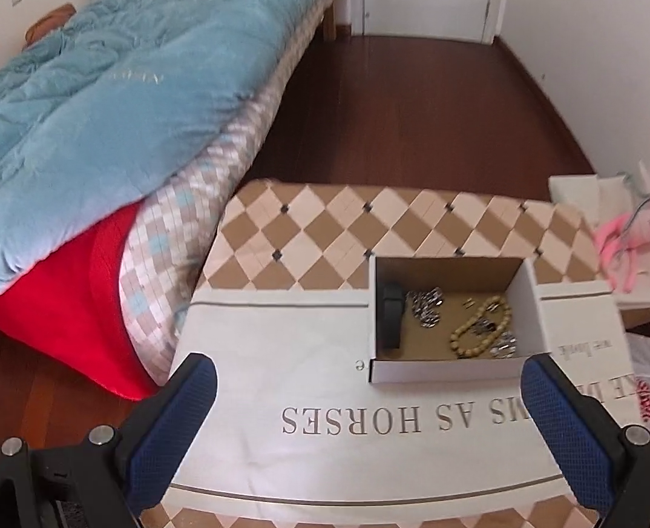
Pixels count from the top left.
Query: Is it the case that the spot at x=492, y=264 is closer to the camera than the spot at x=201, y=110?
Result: yes
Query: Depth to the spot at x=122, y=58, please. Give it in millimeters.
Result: 835
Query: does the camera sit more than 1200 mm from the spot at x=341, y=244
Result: no
